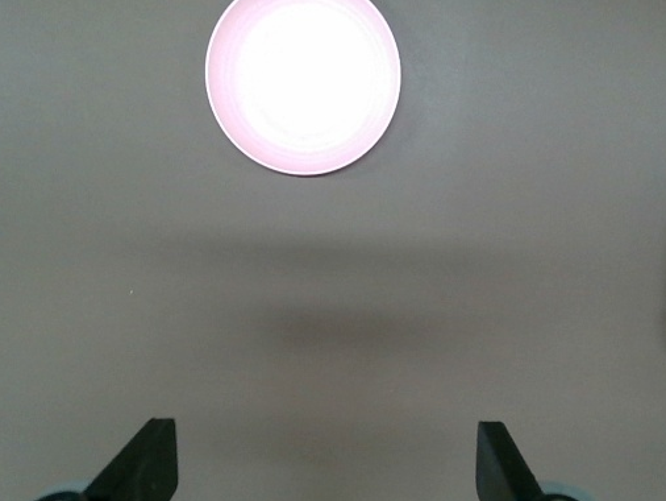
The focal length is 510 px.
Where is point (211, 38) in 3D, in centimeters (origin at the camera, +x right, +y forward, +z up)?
(-12.7, 53.2, 22.1)

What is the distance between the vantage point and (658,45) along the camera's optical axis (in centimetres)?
51.3

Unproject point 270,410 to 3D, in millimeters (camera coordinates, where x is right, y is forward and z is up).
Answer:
(-73, 607, -187)

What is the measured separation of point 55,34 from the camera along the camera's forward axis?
53.8cm

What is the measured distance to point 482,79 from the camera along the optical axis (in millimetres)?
528

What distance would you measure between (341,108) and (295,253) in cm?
16.5

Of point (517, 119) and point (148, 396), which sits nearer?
point (517, 119)

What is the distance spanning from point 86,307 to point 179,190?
175 mm

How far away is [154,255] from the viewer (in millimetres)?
578

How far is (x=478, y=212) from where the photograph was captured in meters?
0.55

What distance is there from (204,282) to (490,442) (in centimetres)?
48.4

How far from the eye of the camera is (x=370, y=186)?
0.55 meters

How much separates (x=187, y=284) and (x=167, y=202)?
0.09m

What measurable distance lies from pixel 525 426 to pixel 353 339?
23.2 cm

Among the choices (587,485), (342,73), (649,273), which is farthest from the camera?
(587,485)

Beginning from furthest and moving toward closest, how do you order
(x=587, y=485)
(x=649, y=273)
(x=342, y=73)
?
(x=587, y=485) > (x=649, y=273) > (x=342, y=73)

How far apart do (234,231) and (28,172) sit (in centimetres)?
23.2

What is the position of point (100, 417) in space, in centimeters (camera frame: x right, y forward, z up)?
(-27.3, 61.7, -19.6)

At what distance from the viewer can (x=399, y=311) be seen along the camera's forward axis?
1.896 feet

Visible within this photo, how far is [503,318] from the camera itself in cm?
57.4

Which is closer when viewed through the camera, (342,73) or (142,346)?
(342,73)

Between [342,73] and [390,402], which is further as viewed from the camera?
[390,402]

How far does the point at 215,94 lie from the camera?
0.52 meters
